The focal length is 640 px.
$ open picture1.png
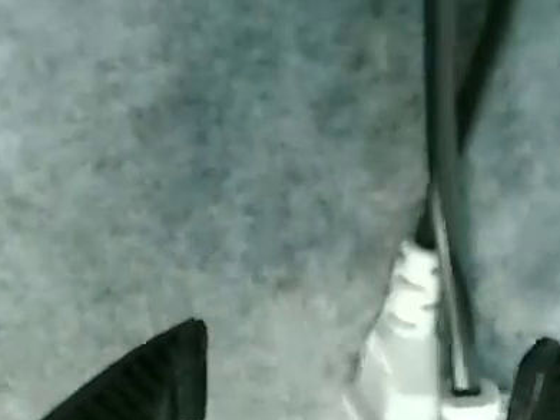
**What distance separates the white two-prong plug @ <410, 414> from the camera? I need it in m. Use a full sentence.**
The camera's distance to the white two-prong plug @ <410, 414> comes out to 0.130 m.

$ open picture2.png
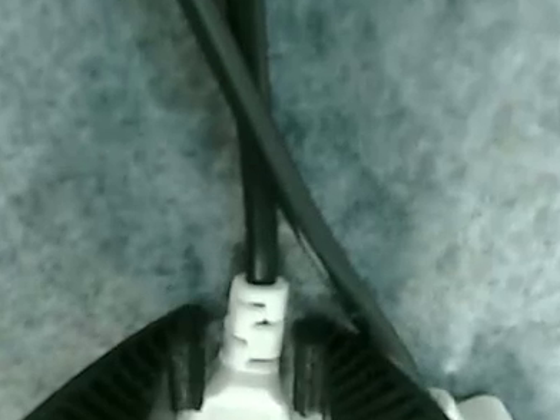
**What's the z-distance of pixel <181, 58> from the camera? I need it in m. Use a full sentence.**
From where the picture was taken, pixel <181, 58> is about 0.089 m away.

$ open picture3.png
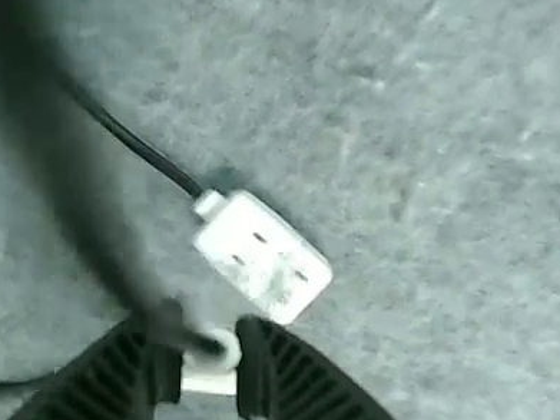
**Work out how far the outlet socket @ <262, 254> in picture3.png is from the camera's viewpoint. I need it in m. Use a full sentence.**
The distance from the camera to the outlet socket @ <262, 254> in picture3.png is 0.252 m.

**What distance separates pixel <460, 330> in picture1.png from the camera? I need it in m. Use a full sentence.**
The image puts pixel <460, 330> in picture1.png at a depth of 0.126 m.

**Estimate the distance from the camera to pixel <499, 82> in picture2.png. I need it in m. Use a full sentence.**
Pixel <499, 82> in picture2.png lies at roughly 0.092 m from the camera.

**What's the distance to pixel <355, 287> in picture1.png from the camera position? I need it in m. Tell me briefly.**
Pixel <355, 287> in picture1.png is at a depth of 0.127 m.

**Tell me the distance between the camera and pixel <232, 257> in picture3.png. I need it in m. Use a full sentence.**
The range from the camera to pixel <232, 257> in picture3.png is 0.252 m.

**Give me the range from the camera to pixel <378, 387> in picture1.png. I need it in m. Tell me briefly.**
Pixel <378, 387> in picture1.png sits 0.132 m from the camera.

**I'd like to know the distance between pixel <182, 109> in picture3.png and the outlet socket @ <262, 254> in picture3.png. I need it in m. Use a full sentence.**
In the real scene, pixel <182, 109> in picture3.png and the outlet socket @ <262, 254> in picture3.png are separated by 0.066 m, point to point.

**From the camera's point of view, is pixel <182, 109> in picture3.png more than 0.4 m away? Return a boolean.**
False

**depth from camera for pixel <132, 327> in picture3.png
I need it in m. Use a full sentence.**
The camera's distance to pixel <132, 327> in picture3.png comes out to 0.116 m.

